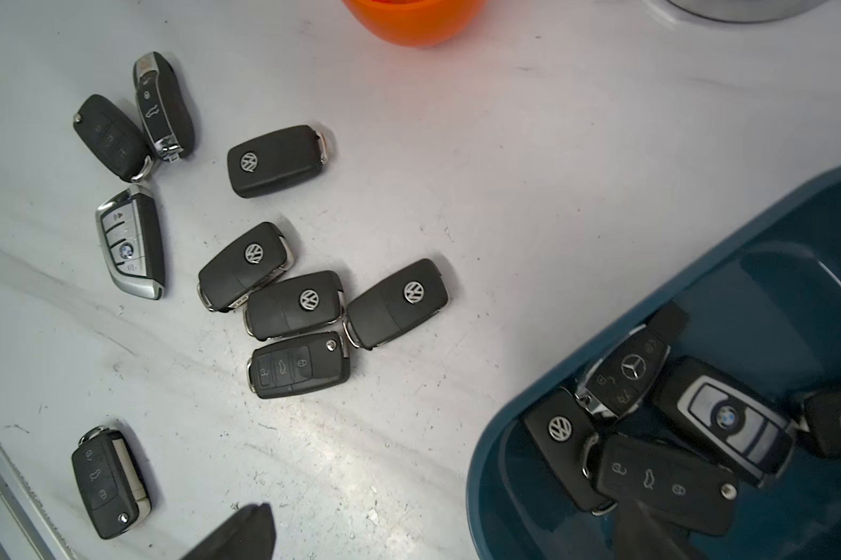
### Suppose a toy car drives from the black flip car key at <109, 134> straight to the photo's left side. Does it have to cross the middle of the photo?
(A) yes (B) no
B

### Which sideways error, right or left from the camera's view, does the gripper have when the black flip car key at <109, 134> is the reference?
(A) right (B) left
A

